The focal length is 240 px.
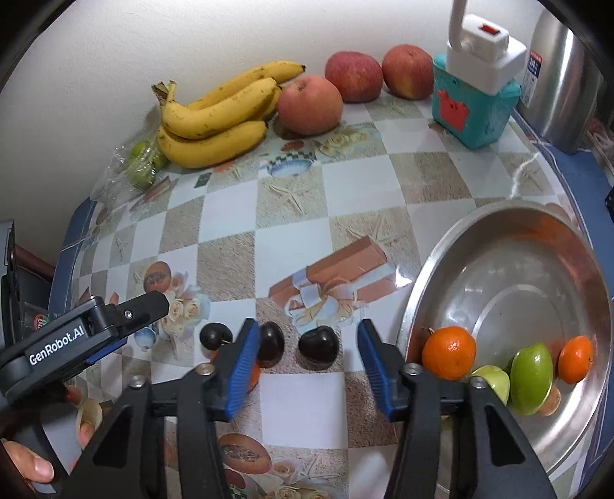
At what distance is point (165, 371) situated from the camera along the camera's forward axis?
18.4cm

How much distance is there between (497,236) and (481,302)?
5.2 centimetres

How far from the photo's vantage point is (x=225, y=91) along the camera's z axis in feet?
0.729

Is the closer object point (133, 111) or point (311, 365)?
point (311, 365)

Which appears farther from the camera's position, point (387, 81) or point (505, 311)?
point (387, 81)

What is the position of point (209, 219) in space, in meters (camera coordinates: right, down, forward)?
(-0.099, -0.045, 0.224)

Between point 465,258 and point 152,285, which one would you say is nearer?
point 465,258

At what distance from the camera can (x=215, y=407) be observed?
0.204 ft

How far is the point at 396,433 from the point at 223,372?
5.06 inches

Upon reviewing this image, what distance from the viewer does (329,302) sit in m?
0.168

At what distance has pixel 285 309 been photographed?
17.5 centimetres

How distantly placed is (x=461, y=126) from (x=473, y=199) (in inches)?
3.24

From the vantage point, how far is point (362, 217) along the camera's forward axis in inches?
7.18

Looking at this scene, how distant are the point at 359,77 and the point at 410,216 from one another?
0.177 m

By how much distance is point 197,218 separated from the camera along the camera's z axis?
23.1 centimetres

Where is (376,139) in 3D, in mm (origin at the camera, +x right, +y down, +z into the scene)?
(72, -126, 207)

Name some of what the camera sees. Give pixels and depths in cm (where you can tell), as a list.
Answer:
- plum [318, 345]: 14.0 cm
- mandarin [253, 378]
- steel kettle [560, 77]
- teal box [472, 111]: 14.0 cm

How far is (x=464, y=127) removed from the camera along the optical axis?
163 millimetres
